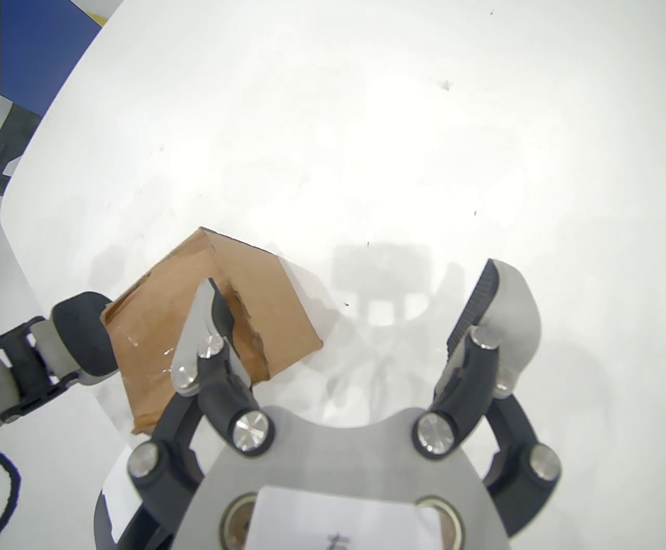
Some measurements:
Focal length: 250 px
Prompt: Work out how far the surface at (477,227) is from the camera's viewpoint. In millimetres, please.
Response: 172 mm

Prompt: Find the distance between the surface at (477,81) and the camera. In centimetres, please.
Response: 18.7 cm

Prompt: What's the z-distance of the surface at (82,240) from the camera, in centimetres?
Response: 26.1 cm

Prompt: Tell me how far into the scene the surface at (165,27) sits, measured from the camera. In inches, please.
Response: 11.5 in

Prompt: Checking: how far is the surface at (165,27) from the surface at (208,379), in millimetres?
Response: 440 mm

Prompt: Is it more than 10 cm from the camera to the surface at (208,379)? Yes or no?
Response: No

